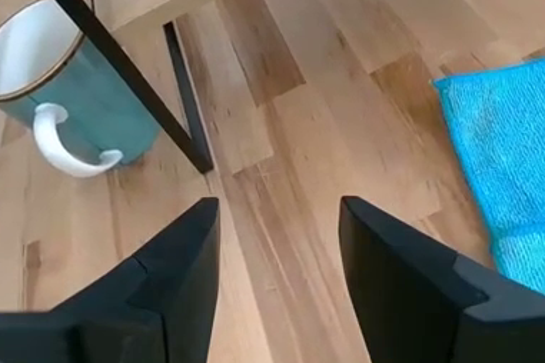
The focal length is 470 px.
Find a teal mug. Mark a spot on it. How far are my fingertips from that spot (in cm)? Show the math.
Where the fingertips would meet: at (286, 216), depth ≈ 10.9 cm
Teal mug: at (43, 73), depth ≈ 29.6 cm
Forward = object depth - fingertip depth = 29.6 - 10.9 = 18.7 cm
Right of the fingertips ≈ -13.7 cm
Down from the fingertips ≈ -6.0 cm
Straight-line distance = √(forward² + right² + down²) = √(18.7² + (-13.7)² + (-6.0)²) = 23.9 cm
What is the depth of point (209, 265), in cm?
8.5
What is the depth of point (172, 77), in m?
0.427
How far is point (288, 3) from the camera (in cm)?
42.1
